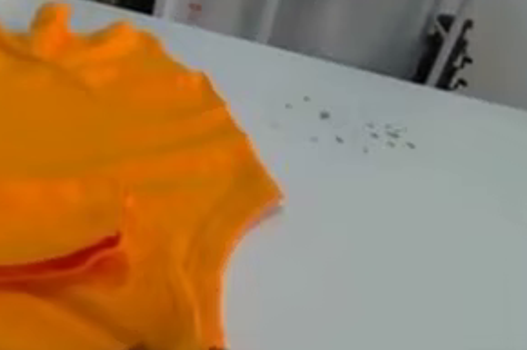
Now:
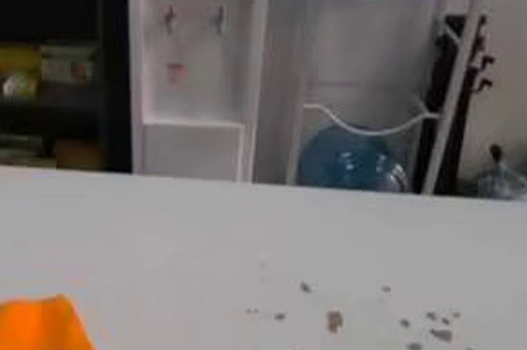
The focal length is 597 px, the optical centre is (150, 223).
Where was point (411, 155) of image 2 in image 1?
hidden
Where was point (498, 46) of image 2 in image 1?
[478, 48]
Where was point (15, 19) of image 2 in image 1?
out of view
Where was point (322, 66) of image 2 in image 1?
[323, 40]
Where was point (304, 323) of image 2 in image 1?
[302, 111]
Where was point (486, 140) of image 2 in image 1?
hidden
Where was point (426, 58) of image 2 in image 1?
[414, 52]
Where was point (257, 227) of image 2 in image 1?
[274, 66]
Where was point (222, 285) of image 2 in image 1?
[248, 85]
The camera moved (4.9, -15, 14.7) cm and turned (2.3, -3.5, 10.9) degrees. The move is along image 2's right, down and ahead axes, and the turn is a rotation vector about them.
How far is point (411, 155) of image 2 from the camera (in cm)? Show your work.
In image 1: hidden, so can't triangulate
Depth by eye ≈ 154.6 cm
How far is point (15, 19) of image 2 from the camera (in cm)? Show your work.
In image 1: out of view, so can't triangulate
Depth by eye ≈ 170.5 cm
